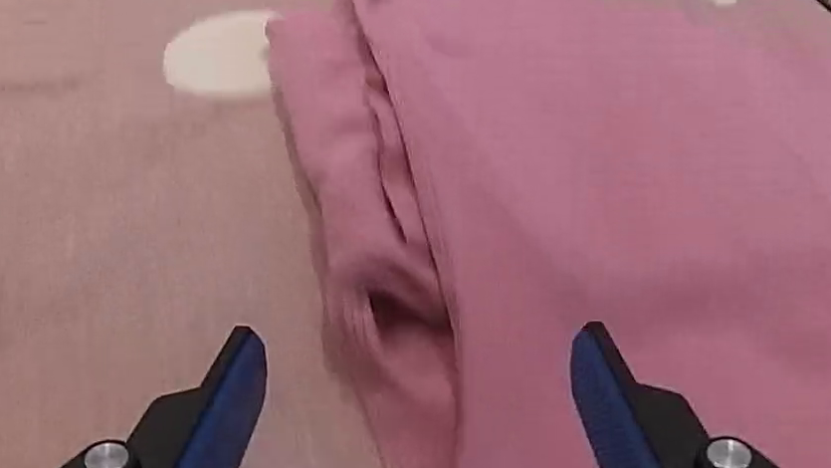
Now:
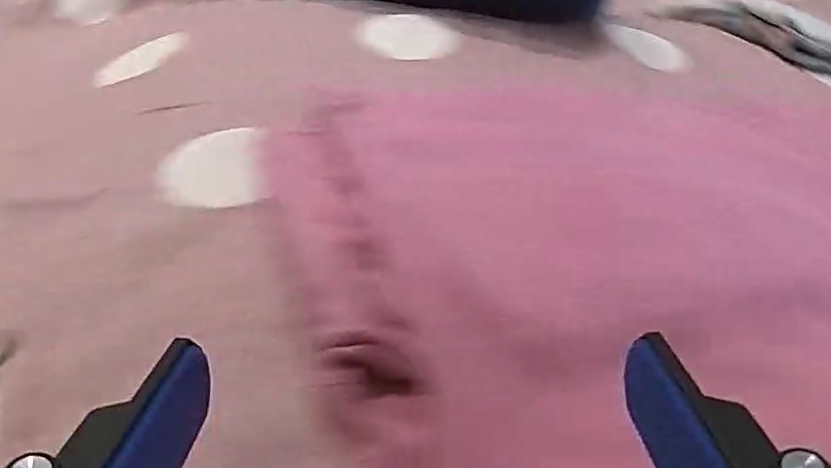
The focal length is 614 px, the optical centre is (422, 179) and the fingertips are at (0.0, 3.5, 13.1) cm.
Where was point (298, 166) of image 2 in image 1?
[318, 56]
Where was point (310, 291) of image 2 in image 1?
[322, 201]
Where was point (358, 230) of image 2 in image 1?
[382, 134]
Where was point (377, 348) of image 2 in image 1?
[398, 276]
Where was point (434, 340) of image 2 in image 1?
[464, 272]
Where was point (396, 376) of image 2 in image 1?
[418, 313]
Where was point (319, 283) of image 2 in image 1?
[334, 192]
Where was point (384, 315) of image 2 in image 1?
[407, 237]
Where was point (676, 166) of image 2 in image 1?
[730, 104]
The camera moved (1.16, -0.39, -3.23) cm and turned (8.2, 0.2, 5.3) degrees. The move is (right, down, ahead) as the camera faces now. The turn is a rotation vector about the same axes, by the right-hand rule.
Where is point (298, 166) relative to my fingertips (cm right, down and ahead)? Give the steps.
Match in image 1: (318, 56)
Lens distortion: too large to triangulate
Estimated depth ≈ 28.8 cm
Right of the camera = (x − centre x) × depth / focal length = (298 − 422) × 28.8 / 614 = -5.8 cm
Down from the camera = (y − centre y) × depth / focal length = (166 − 179) × 28.8 / 614 = -0.6 cm
Offset = (right, down, depth) − fingertips = (-5.8, -0.6, 28.8) − (0.0, 3.5, 13.1) = (-5.8, -4.1, 15.7) cm
Between the fingers? no
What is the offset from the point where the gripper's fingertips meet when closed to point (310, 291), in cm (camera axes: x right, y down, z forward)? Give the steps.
Match in image 1: (322, 201)
Lens distortion: too large to triangulate
Estimated depth ≈ 21.9 cm
Right of the camera = (x − centre x) × depth / focal length = (310 − 422) × 21.9 / 614 = -4.0 cm
Down from the camera = (y − centre y) × depth / focal length = (291 − 179) × 21.9 / 614 = 4.0 cm
Offset = (right, down, depth) − fingertips = (-4.0, 4.0, 21.9) − (0.0, 3.5, 13.1) = (-4.0, 0.5, 8.8) cm
Between the fingers? no
